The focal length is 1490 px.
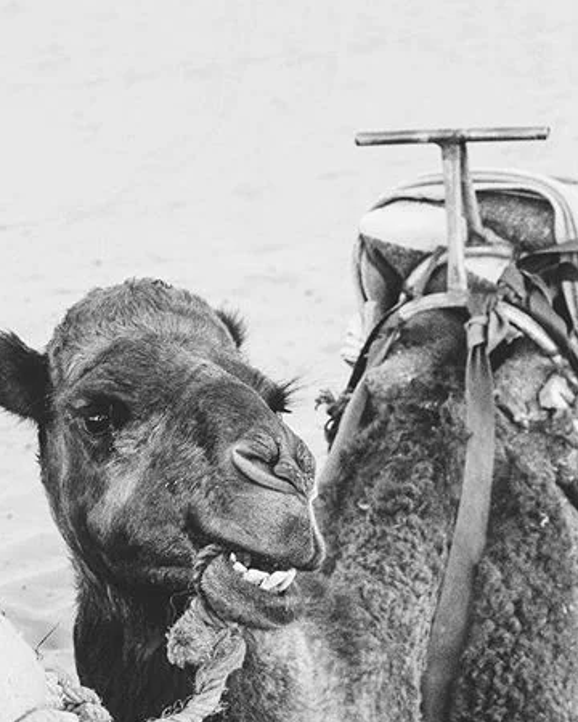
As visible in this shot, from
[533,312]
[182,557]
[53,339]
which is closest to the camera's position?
[182,557]

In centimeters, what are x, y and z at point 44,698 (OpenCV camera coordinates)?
(-29, 41, 177)

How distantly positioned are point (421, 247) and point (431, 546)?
0.85 meters

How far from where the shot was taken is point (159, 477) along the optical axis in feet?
7.33

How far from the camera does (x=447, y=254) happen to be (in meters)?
3.43

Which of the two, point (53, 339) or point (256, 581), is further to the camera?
point (53, 339)

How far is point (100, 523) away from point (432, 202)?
5.21 ft

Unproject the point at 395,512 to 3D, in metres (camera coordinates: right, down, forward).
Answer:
(0.22, 0.31, 3.04)

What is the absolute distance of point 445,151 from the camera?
3.28 meters

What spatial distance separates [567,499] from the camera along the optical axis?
3.19m

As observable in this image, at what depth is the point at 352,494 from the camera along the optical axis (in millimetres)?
3141

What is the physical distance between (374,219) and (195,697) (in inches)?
68.8

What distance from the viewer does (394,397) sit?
10.6 ft

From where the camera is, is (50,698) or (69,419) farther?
(69,419)

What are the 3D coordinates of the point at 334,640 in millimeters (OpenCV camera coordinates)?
(84, 514, 2724)

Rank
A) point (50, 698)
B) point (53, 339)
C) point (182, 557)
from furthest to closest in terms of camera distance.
1. point (53, 339)
2. point (182, 557)
3. point (50, 698)

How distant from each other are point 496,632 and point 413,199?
3.98 feet

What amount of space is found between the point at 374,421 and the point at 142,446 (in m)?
1.02

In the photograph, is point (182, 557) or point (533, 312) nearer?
point (182, 557)

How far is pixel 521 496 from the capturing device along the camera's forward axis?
10.1ft

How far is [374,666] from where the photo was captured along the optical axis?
2748 millimetres

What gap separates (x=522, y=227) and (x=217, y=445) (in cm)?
155

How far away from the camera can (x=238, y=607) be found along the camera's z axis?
6.89 feet
